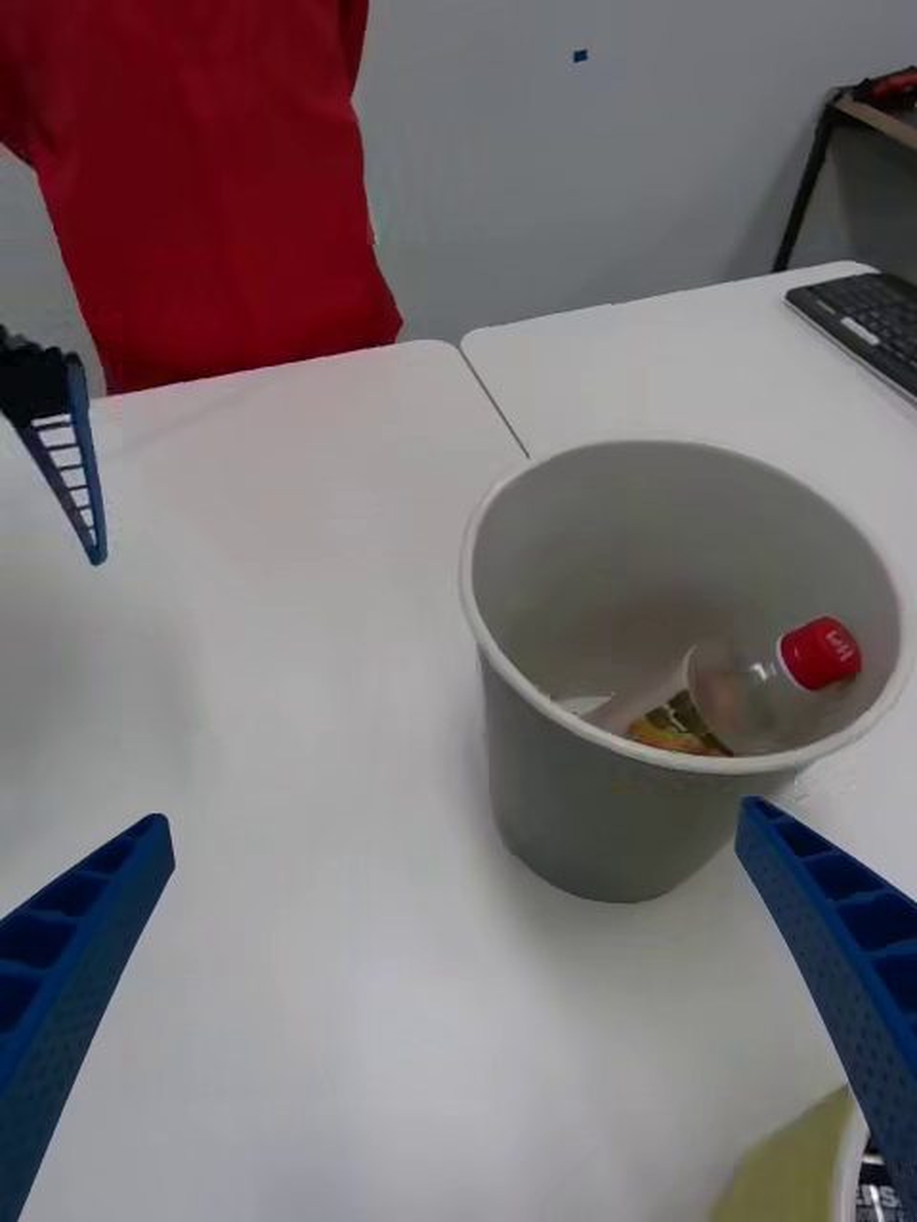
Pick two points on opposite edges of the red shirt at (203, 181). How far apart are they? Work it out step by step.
True size ~ 34.2 cm
Edge pixels: (45, 198), (362, 164)
Size in pixels = sqrt((362 - 45)**2 + (198 - 164)**2) = 319 px
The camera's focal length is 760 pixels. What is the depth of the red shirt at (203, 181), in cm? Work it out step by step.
Depth = focal length * true size / size in pixels = 760 * 34.2 / 319 = 81.5 cm
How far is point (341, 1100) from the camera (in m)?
0.404
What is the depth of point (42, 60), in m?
0.678
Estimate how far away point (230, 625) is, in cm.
61.3
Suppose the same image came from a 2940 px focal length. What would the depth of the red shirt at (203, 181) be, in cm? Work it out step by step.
Depth = focal length * true size / size in pixels = 2940 * 34.2 / 319 = 315.2 cm
